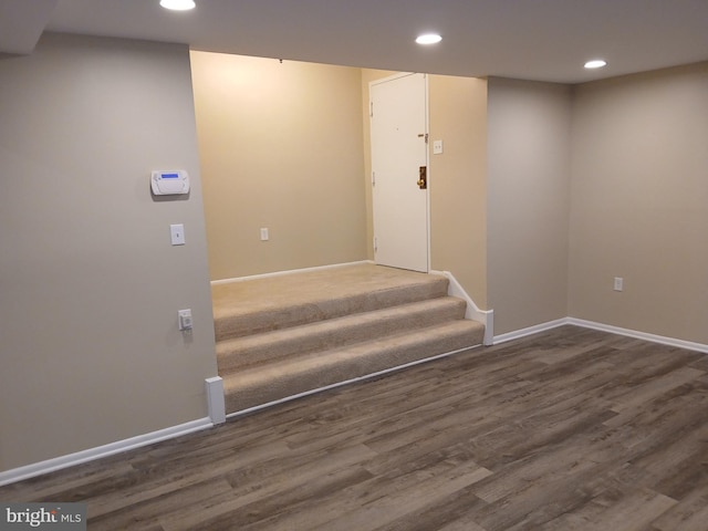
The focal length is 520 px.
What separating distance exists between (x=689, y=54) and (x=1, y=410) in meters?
4.78

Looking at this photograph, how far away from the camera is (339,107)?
5410 mm

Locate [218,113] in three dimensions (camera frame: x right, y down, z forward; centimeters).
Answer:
(-122, -137, 466)

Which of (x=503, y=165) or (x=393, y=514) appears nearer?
(x=393, y=514)

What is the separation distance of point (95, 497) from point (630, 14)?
3530 millimetres

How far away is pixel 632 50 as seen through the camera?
11.1 feet

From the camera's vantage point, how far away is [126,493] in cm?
251

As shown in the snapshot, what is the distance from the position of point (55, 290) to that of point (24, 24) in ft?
4.16

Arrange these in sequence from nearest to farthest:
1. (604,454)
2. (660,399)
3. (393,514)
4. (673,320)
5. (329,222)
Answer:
(393,514) → (604,454) → (660,399) → (673,320) → (329,222)

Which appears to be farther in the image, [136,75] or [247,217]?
[247,217]

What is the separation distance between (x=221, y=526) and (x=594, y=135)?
14.2 ft

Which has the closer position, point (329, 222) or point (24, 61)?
point (24, 61)

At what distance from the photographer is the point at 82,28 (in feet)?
8.25

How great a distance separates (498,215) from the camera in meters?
4.39

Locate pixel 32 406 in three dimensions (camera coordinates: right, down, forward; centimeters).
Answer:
(-167, 73, 269)

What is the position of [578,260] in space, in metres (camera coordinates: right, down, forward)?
(2.14, -0.05, 4.95)

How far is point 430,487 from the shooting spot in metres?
2.47

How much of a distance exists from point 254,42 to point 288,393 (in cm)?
219

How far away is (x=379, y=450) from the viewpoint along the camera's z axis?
282 cm

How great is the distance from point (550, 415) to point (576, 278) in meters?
2.18

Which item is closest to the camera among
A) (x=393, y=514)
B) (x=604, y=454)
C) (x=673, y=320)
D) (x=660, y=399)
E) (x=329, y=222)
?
(x=393, y=514)

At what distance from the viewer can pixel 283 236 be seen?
16.9 feet

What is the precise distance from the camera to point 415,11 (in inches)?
94.4
